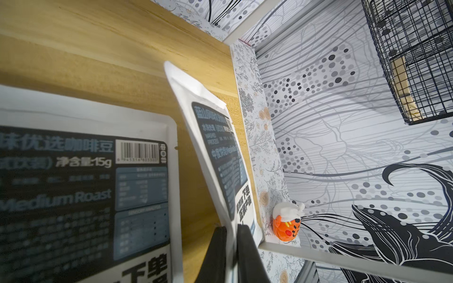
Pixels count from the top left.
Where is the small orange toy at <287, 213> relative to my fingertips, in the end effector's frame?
In the end effector's own frame, reaching the small orange toy at <287, 213> takes a move of 0.152 metres right, 0.258 metres down and 0.233 metres forward.
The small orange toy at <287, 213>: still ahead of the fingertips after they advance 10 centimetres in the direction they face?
Yes
